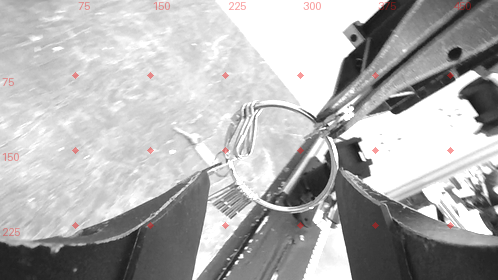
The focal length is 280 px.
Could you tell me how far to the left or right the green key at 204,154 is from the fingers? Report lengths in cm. left by 11.2
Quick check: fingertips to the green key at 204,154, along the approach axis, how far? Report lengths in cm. 19.4
